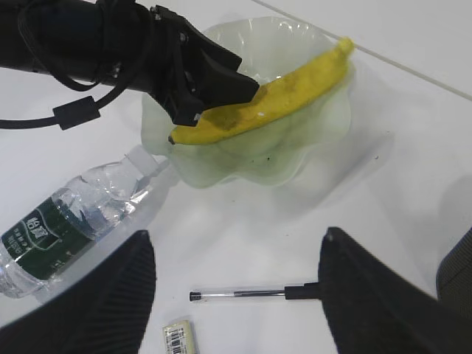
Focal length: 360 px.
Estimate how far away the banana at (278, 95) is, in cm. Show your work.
Real size ≈ 17.5 cm
Edges: (188, 144), (347, 59)
Size in the image = √((347 - 188)² + (144 - 59)²) = 180 px
Distance from the camera = focal length × real size / size in the image = 360 × 17.5 / 180 = 35.0 cm
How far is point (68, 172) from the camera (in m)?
0.44
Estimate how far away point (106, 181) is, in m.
0.37
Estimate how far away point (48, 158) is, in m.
0.46
